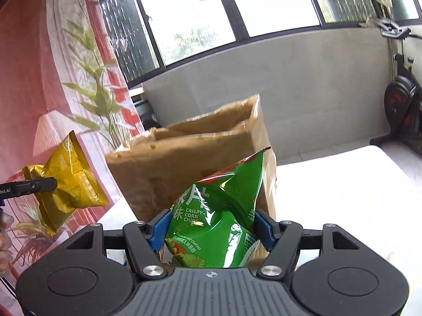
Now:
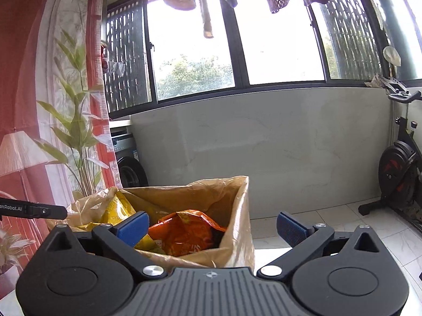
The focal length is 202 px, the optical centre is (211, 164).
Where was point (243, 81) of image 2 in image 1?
[243, 35]
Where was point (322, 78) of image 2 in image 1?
[317, 23]
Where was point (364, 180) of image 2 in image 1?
[371, 115]
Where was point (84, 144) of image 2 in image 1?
[111, 111]
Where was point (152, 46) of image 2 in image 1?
[149, 17]
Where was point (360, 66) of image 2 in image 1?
[353, 9]
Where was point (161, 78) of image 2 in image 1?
[163, 45]
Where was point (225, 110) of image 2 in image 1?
[231, 62]
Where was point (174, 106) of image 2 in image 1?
[181, 67]
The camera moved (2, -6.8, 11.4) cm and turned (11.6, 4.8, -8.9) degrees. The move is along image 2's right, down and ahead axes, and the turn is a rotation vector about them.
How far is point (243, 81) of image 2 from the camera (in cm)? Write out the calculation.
Same point in image 1: (243, 35)
Lens distortion: too large to triangulate
Estimated depth ≈ 148.7 cm
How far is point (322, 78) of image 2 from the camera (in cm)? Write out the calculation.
Same point in image 1: (317, 23)
Lens distortion: too large to triangulate
Estimated depth ≈ 138.2 cm
